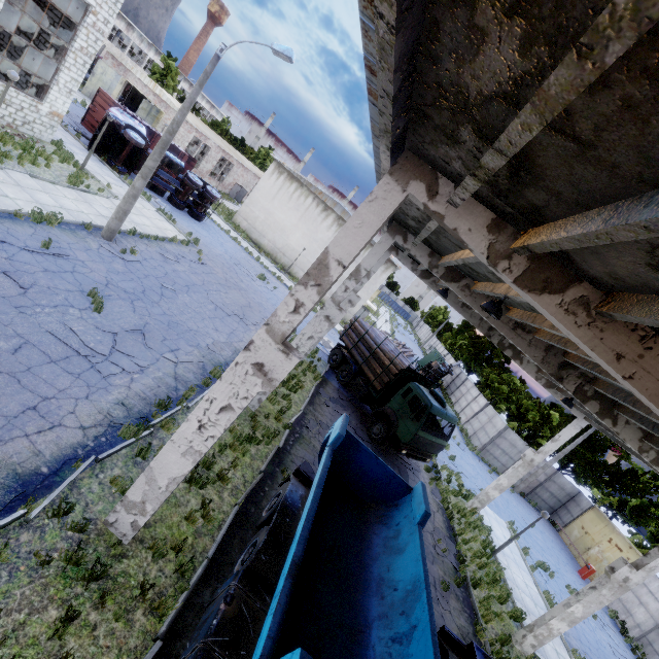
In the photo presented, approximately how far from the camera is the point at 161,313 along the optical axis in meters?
12.6

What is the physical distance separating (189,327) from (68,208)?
24.7 feet

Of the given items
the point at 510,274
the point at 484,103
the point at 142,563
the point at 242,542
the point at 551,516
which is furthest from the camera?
the point at 551,516

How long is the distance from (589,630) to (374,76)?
26.0m

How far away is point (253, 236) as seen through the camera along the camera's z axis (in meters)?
34.8

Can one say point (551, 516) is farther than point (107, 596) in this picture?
Yes

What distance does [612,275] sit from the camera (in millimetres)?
3645

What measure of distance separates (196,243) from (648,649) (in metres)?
36.3

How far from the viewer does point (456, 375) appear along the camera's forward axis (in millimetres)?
46250

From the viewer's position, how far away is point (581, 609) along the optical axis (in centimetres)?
1100

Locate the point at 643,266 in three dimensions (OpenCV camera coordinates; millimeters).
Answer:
(2910, -588, 3059)

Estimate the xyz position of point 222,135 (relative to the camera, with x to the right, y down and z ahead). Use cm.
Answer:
(-2074, -3777, 6412)

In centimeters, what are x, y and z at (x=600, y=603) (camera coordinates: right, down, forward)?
(894, 904, 1086)

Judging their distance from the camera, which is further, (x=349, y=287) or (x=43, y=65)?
(x=43, y=65)

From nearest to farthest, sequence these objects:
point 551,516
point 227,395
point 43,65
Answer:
point 227,395
point 43,65
point 551,516

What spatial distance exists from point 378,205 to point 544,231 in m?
1.93

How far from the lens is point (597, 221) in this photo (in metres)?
2.53

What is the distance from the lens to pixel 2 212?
1084 centimetres

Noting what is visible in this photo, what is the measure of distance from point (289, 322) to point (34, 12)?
24811mm

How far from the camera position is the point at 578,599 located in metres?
11.0

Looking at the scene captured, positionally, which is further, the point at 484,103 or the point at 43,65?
the point at 43,65

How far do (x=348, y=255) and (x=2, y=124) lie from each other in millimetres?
21652

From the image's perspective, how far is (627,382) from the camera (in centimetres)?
419
